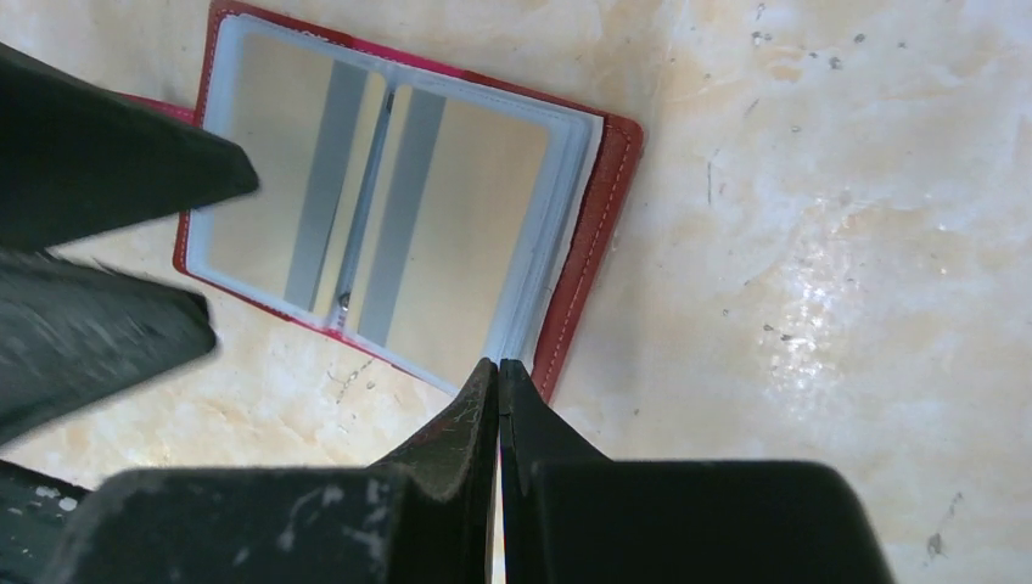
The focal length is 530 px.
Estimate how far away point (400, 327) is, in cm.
18.2
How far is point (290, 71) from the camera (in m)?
0.178
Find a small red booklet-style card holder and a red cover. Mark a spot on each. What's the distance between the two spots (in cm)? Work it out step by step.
Small red booklet-style card holder: pixel (420, 231), depth ≈ 17.2 cm
Red cover: pixel (621, 133), depth ≈ 15.5 cm
Offset in the image plane ≈ 6.8 cm
Depth offset = 17.2 − 15.5 = 1.7 cm
Straight-line distance = √(offset in the image plane² + depth offset²) = √(6.8² + 1.7²) = 7.0 cm
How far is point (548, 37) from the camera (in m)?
0.158
